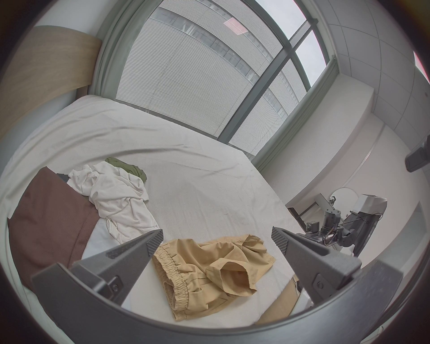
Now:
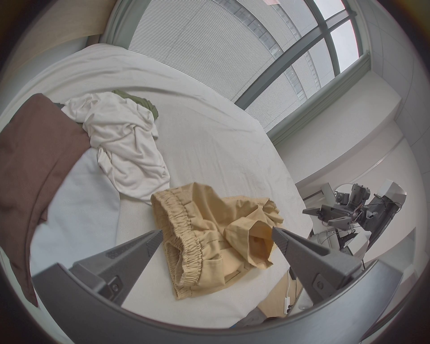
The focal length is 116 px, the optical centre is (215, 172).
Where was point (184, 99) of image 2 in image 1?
[168, 154]
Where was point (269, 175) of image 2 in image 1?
[254, 207]
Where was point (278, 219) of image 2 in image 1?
[261, 250]
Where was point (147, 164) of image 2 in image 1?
[143, 227]
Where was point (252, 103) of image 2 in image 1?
[233, 136]
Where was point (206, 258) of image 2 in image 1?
[190, 291]
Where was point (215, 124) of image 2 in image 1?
[197, 172]
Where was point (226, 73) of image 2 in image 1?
[205, 113]
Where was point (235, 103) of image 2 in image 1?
[219, 136]
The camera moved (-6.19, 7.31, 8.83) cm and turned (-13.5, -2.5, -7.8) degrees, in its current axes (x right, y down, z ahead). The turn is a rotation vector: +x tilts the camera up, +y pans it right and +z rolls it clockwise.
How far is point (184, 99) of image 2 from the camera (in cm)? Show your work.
Same point in image 1: (168, 154)
Lens distortion: too large to triangulate
Depth ≈ 49.7 cm
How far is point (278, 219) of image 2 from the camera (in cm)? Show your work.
Same point in image 1: (261, 250)
Lens distortion: too large to triangulate
Depth ≈ 39.2 cm
